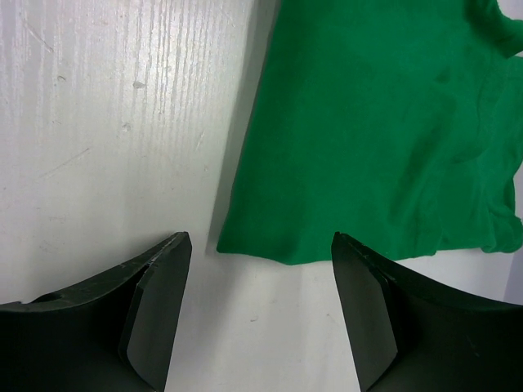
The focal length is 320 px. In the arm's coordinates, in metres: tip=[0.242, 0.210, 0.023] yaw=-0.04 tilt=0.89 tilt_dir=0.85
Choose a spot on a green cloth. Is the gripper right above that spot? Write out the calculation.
Green cloth: pixel (384, 140)
Spot straight below the gripper: (240, 231)
Offset right in the picture ≈ 0.111 m
Offset up in the picture ≈ 0.041 m
Picture right, in the arm's axes = (cos(yaw), sin(yaw)) = (cos(-0.04), sin(-0.04)) = (0.999, -0.040)
Picture up, in the arm's axes = (-sin(yaw), cos(yaw)) = (0.040, 0.999)
Move = offset right × picture right + offset up × picture up = 0.111 × (0.999, -0.040) + 0.041 × (0.040, 0.999) = (0.113, 0.037) m
New position = tip + move = (0.242, 0.210) + (0.113, 0.037) = (0.355, 0.247) m
Length of the move = √(0.113² + 0.037²) = 0.119 m
Lined up (within 0.02 m)? 0.119 ≥ 0.02, so no
